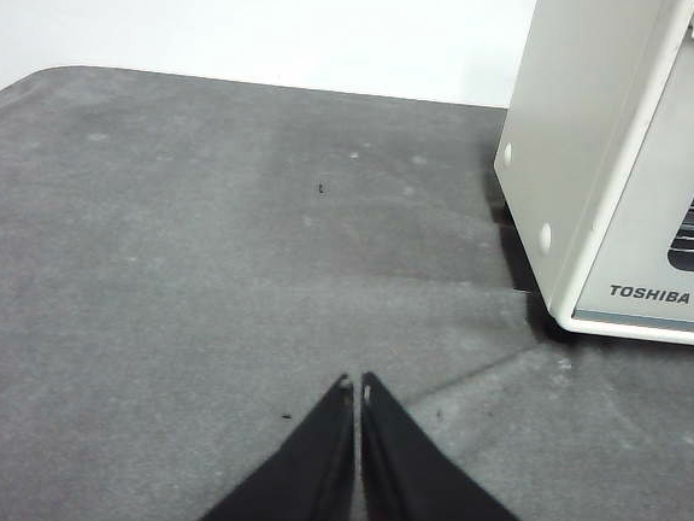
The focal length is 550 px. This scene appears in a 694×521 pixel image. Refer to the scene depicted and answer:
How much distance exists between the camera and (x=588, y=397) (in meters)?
0.285

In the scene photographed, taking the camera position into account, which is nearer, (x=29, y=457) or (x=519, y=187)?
(x=29, y=457)

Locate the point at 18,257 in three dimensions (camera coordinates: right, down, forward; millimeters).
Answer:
(-204, -2, 346)

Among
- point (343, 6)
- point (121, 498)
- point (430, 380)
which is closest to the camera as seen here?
point (121, 498)

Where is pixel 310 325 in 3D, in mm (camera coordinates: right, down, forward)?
(-21, 37, 315)

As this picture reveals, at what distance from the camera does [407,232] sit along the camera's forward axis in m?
0.414

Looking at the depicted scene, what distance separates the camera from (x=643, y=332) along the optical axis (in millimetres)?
288

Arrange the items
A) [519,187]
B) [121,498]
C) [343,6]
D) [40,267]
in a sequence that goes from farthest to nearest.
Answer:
1. [343,6]
2. [519,187]
3. [40,267]
4. [121,498]

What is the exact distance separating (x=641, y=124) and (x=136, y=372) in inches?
10.18

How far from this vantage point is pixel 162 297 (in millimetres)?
325

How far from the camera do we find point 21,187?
42.0 centimetres

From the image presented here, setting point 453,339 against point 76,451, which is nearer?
point 76,451

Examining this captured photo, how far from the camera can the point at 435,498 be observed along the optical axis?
7.3 cm

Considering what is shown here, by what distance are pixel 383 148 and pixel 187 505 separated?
40.3 cm

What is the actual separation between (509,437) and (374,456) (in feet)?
0.628

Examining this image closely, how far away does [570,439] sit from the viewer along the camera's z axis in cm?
26.1

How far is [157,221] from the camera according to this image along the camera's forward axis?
15.58 inches

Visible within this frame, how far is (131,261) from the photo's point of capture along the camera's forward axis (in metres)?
0.353

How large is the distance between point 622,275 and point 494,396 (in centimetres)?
8.8

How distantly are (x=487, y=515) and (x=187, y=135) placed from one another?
517 mm

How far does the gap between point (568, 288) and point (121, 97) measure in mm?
522

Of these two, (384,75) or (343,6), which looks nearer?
(343,6)

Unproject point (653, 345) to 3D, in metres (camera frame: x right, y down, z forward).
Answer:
(0.183, 0.051, 0.324)
